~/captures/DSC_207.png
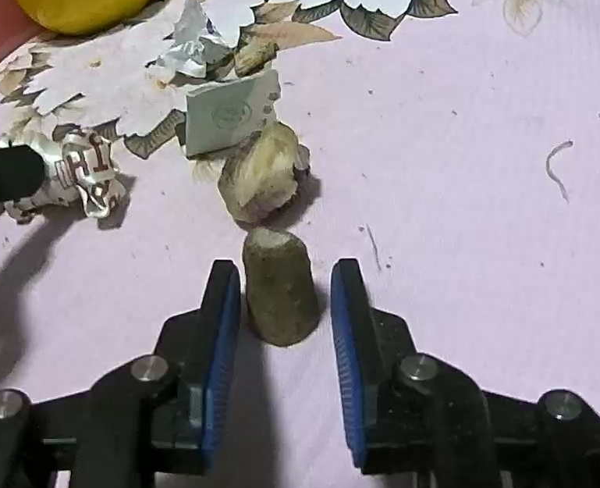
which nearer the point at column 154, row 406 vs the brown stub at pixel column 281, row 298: the point at column 154, row 406
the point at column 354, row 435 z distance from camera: 8cm
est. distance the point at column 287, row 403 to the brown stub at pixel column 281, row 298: 3cm
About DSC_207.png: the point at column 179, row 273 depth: 15cm
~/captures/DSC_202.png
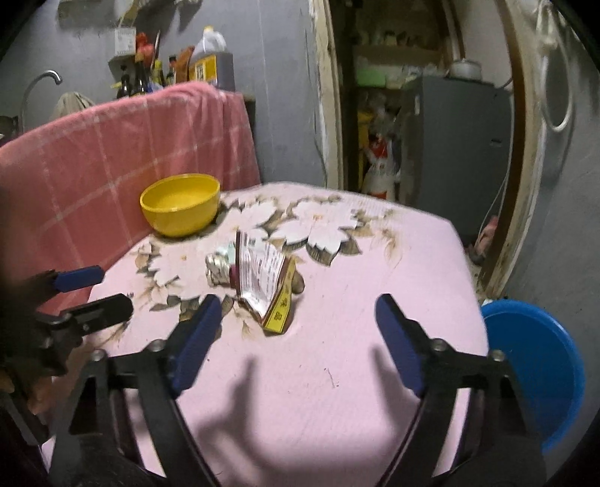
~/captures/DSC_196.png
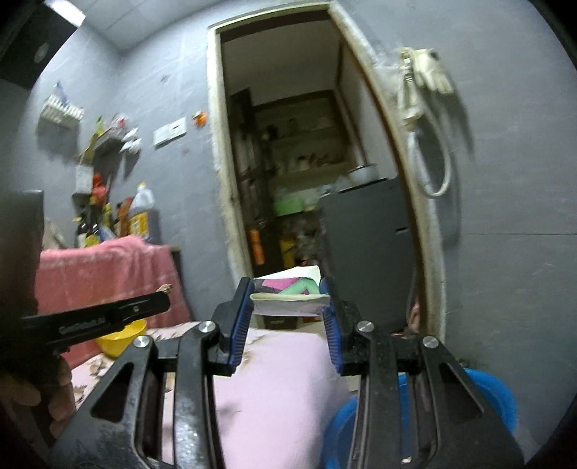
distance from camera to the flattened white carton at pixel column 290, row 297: 10cm
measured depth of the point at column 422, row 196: 68cm
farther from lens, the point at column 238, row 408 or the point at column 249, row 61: the point at column 249, row 61
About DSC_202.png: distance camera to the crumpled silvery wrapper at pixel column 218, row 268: 22cm
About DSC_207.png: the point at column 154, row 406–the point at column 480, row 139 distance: 13cm
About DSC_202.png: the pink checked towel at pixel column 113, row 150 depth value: 25cm
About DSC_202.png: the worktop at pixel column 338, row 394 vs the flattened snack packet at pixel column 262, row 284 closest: the worktop
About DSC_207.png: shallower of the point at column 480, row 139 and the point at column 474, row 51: the point at column 480, row 139
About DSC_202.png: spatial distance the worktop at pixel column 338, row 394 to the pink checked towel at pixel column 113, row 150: 40cm
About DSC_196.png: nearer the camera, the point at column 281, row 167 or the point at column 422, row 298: the point at column 422, row 298
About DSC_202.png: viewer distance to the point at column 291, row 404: 12cm
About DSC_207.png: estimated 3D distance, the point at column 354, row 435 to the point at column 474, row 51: 17cm
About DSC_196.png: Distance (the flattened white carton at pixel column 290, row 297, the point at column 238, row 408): 19cm
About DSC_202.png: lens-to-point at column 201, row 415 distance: 11cm
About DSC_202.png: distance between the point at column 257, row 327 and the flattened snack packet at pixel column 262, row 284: 4cm
